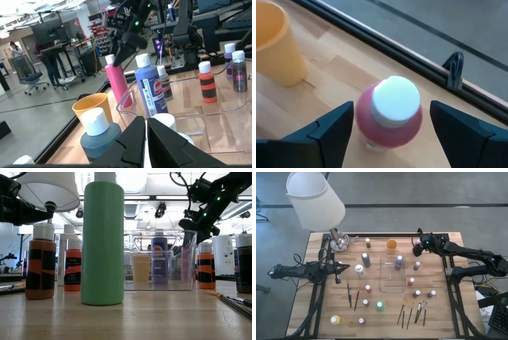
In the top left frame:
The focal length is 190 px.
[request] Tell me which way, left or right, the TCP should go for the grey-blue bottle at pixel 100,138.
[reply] Left, no doubt.
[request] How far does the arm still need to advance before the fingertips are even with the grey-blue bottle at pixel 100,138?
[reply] 0.095 m.
